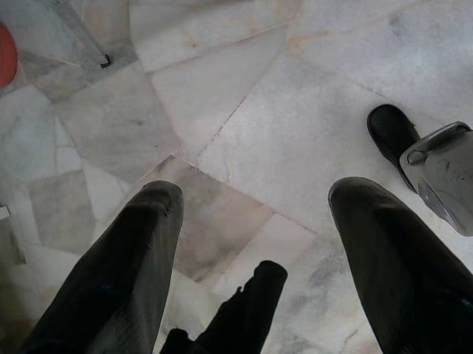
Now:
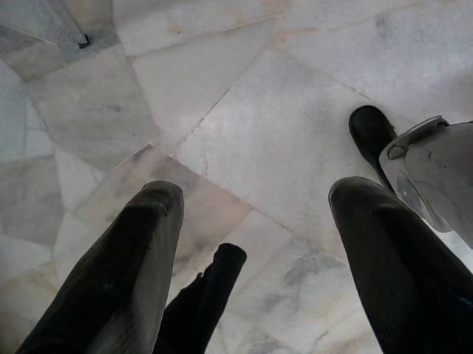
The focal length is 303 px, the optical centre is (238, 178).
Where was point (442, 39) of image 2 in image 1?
[460, 32]
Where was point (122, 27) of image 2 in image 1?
[140, 45]
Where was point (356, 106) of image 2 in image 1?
[374, 106]
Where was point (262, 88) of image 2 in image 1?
[278, 94]
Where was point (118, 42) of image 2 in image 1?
[137, 59]
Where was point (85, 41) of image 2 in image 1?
[106, 61]
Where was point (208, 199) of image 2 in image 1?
[231, 205]
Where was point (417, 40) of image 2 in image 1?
[434, 36]
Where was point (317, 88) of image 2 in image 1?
[333, 90]
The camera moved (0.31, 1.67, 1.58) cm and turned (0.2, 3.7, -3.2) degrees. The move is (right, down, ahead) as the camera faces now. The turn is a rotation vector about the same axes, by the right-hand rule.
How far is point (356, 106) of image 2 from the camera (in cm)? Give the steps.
Same point in image 1: (374, 106)
Lens distortion: small
Without the rotation = (374, 106) rotated by (-0.2, -3.7, 3.2) degrees = (355, 116)
Parallax in y = 116 - 106 = 10 px
Pixels from centre = 116 - 178 = -62 px
Depth = (focal length * move down - pixels from centre * move ahead) / parallax = (303 * 1.67 - (-62) * 1.58) / 10 = (506.01 - (-97.96)) / 10 = 603.97 / 10 = 60.4 cm
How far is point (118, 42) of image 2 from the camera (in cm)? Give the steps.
Same point in image 1: (137, 59)
Lens distortion: small
Without the rotation = (137, 59) rotated by (-0.2, -3.7, 3.2) degrees = (122, 51)
Parallax in y = 51 - 42 = 9 px, too small to triangulate
Depth by eye: about 69.9 cm
